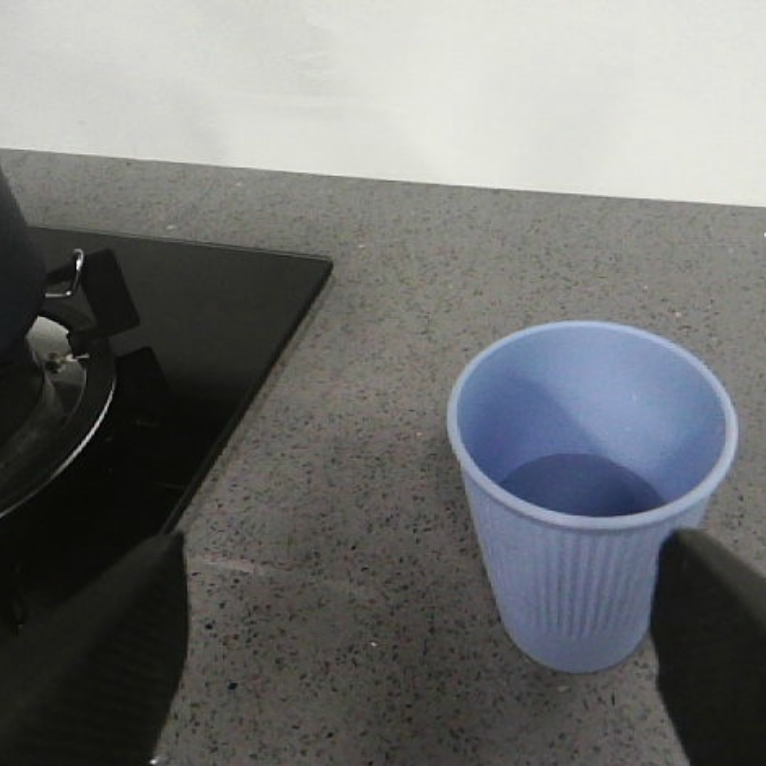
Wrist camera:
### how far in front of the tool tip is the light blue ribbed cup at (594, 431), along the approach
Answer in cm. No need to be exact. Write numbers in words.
Sixteen centimetres

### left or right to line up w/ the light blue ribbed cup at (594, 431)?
Right

